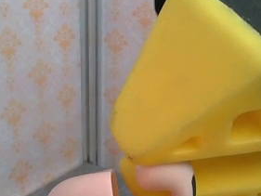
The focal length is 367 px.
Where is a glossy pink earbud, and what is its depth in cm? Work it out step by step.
Pixel: (163, 179)
Opposite edges: (141, 188), (193, 188)
Span in pixels = 193 - 141 = 52 px
Actual span ≈ 1.2 cm
Depth = focal length * actual span / span in pixels = 367 * 1.2 / 52 = 8.5 cm
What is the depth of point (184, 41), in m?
0.076
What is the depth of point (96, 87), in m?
0.824
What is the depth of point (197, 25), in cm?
7.4
